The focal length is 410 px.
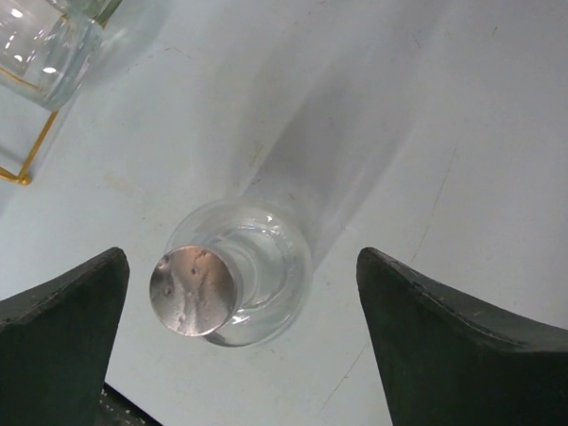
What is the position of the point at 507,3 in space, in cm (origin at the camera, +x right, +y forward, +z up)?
(20.0, 38.5, 19.0)

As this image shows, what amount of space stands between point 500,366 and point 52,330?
0.090 metres

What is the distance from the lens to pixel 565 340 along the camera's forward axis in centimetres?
7.2

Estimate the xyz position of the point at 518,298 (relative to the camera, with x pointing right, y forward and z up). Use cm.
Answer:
(19.6, 36.3, -7.2)

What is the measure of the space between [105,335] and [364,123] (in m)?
0.312

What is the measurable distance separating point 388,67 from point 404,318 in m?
0.326

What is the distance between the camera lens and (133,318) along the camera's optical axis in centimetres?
37.4

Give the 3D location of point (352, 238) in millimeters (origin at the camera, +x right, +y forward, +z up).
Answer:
(59, 372, -23)

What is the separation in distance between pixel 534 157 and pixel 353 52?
0.598 feet

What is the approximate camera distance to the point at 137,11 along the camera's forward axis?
399 mm

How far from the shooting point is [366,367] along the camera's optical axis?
36.3 centimetres

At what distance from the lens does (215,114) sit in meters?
0.387

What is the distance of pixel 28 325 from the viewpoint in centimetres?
7.9

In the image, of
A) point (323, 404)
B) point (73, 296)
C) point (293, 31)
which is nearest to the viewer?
point (73, 296)

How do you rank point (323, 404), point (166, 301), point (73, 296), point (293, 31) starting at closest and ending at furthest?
point (73, 296) < point (166, 301) < point (323, 404) < point (293, 31)

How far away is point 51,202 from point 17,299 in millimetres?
343

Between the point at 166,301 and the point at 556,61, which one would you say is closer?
the point at 166,301

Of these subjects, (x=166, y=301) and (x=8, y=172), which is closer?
(x=166, y=301)

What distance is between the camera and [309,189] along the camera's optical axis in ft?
1.238

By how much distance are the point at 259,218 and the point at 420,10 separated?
244 millimetres

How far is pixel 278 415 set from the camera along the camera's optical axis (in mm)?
363

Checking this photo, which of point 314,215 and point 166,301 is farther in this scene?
point 314,215

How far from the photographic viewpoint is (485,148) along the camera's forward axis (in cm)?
37.5
